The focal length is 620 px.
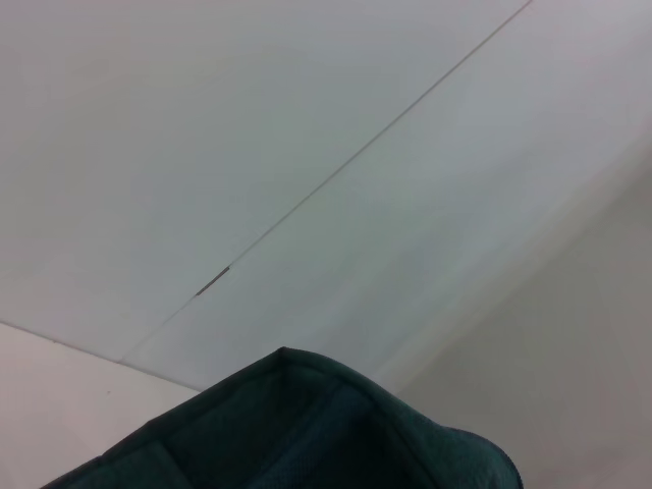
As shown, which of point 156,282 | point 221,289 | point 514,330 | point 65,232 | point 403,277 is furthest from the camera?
point 514,330

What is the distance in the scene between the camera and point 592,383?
5.057 feet

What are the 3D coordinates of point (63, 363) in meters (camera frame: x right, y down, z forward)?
(-0.215, 0.097, 0.525)

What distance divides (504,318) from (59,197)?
139.5cm

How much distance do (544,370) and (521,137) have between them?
872mm

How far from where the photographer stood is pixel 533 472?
4.923 ft

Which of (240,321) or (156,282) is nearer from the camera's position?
(156,282)

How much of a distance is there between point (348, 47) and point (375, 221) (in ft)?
0.985

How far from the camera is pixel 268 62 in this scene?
463mm

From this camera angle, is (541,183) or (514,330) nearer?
(541,183)

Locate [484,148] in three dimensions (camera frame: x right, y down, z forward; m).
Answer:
(0.220, -0.133, 0.834)

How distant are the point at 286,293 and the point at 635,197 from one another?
1.289 metres

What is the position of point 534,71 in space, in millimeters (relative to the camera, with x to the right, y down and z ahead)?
(264, -216, 769)

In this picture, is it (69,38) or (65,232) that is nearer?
(69,38)

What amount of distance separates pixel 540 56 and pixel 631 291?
3.458 ft

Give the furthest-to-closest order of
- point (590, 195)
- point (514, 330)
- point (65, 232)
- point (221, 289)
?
point (514, 330) → point (590, 195) → point (221, 289) → point (65, 232)

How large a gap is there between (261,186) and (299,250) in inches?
5.84

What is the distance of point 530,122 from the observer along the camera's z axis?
875mm

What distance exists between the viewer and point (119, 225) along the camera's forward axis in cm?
48.3

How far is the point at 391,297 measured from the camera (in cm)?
103.0

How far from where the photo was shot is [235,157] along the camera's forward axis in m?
0.515

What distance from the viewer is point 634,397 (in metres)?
1.512

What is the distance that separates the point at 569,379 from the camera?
61.17 inches
